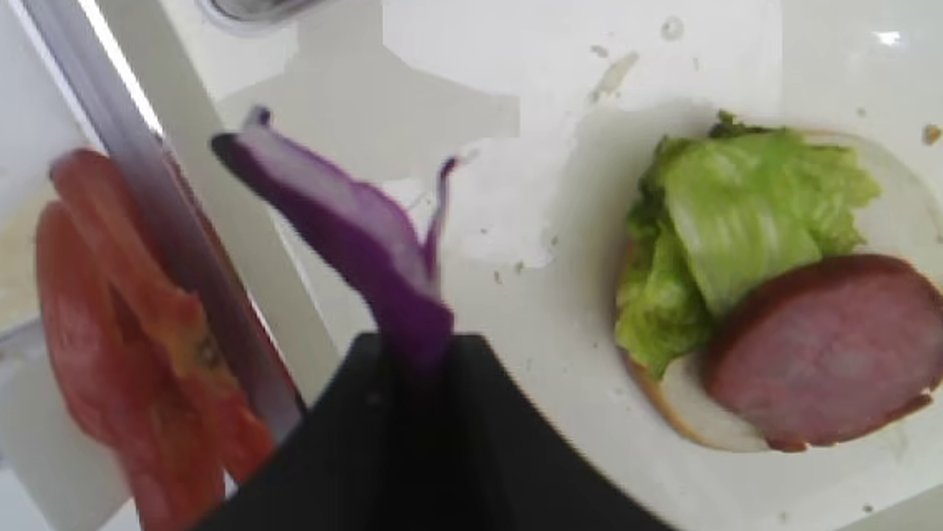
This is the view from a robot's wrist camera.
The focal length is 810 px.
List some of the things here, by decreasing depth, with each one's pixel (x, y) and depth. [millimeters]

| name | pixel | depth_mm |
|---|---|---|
| green lettuce leaf | [723, 214] | 189 |
| red tomato slice | [101, 206] | 161 |

